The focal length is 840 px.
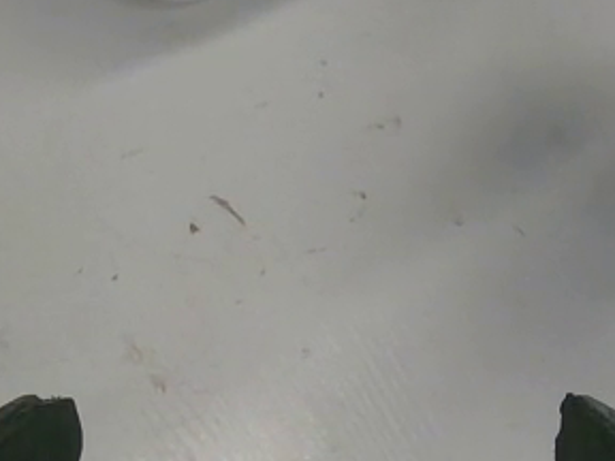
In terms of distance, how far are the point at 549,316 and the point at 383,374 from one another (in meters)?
0.08

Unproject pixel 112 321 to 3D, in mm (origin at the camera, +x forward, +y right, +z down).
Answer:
(280, -66, 31)

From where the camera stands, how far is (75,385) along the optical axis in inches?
10.50

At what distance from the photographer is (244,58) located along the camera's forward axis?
13.68 inches

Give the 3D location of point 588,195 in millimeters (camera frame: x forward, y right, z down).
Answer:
(380, 126, -15)

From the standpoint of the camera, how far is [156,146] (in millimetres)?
316

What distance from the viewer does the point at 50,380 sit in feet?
0.87

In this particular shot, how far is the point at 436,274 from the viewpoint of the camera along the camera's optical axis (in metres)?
0.33

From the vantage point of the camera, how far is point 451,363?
318 mm

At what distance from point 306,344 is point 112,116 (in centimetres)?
11.1

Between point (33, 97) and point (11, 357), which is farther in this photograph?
point (33, 97)

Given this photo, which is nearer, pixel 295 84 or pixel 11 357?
pixel 11 357

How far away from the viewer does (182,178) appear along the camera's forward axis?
1.029 ft

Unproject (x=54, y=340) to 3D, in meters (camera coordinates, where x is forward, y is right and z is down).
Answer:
(0.271, -0.083, 0.036)

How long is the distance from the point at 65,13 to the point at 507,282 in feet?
0.67

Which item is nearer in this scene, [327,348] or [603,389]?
[327,348]

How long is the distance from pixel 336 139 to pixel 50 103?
0.11m

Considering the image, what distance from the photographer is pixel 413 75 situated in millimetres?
375

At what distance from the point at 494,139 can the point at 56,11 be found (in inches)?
7.44

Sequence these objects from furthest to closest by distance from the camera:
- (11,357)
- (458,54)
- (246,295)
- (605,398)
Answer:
(458,54) → (605,398) → (246,295) → (11,357)

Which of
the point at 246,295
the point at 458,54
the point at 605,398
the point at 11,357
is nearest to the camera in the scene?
the point at 11,357

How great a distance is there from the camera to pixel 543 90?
0.40 m

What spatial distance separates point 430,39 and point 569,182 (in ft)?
0.29
